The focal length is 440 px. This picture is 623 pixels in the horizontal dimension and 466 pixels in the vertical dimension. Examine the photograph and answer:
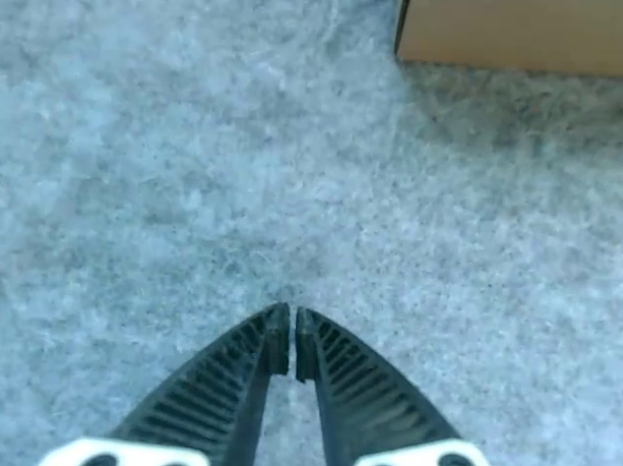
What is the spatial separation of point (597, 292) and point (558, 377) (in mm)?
29

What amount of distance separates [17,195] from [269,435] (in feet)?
0.366

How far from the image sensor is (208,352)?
0.341ft

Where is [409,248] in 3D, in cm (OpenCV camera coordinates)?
(3.1, 0.5, 13.8)

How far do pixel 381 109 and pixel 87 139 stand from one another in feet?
0.319

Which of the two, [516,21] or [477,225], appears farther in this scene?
[477,225]

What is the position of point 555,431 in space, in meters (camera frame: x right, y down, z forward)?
(0.072, 0.059, 0.129)

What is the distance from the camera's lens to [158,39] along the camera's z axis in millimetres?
152

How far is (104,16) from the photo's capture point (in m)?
0.155

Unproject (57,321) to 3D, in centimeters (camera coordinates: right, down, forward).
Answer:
(-7.9, 2.8, 14.1)

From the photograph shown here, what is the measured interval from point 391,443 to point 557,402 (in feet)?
0.263

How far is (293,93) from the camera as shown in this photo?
0.483 ft

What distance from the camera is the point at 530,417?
0.130 m

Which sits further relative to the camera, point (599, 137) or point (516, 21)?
point (599, 137)

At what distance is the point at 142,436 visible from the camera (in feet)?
0.262

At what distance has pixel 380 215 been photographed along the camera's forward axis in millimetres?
140

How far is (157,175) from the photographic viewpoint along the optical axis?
0.146 metres

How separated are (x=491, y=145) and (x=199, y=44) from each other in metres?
0.102

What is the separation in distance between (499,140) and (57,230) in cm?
14.5

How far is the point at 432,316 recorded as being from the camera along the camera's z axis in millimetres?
135

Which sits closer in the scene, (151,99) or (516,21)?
(516,21)
